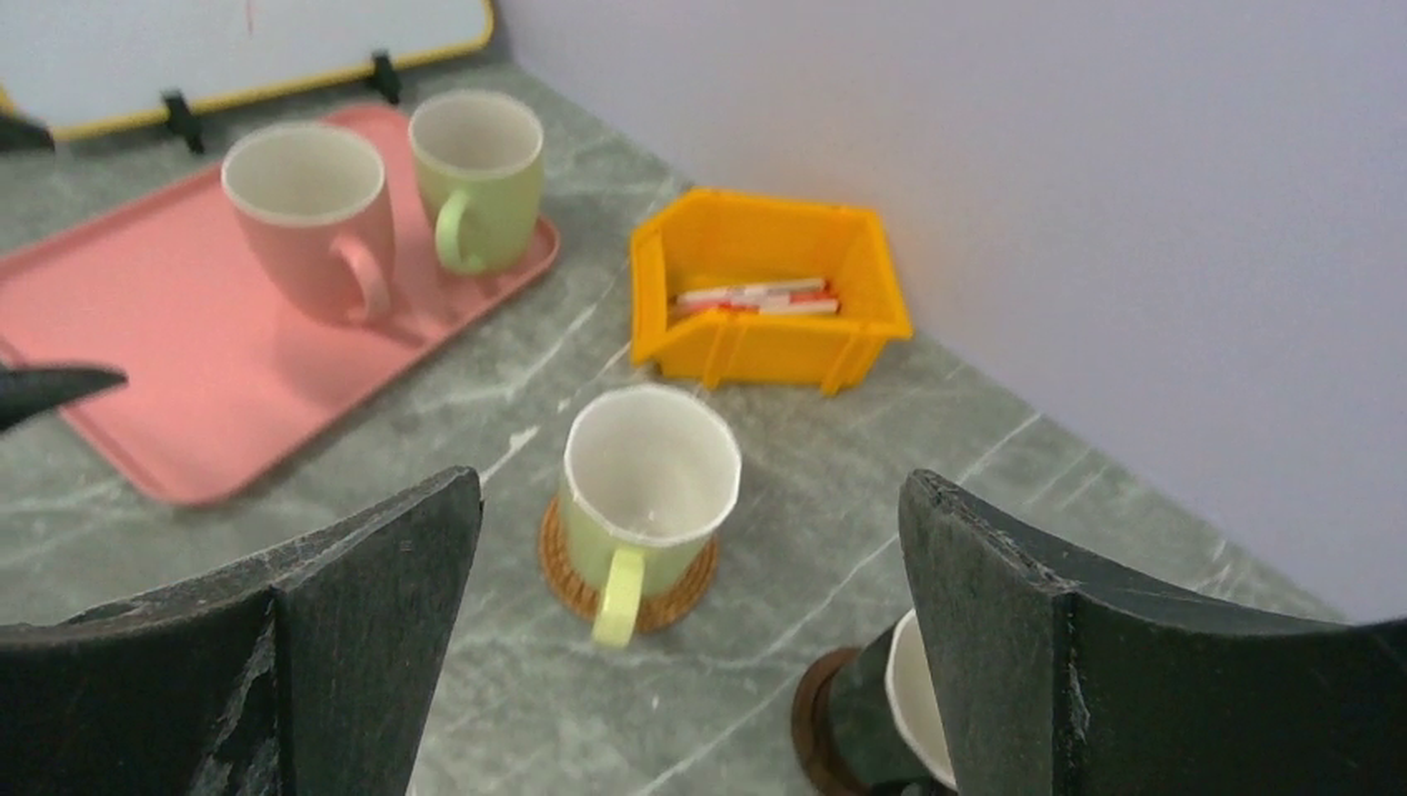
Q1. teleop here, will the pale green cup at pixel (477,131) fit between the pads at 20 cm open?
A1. Yes

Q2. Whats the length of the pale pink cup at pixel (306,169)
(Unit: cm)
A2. About 11.9 cm, I think.

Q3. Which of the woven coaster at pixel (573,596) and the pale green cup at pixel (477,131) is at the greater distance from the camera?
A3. The pale green cup is the farther one.

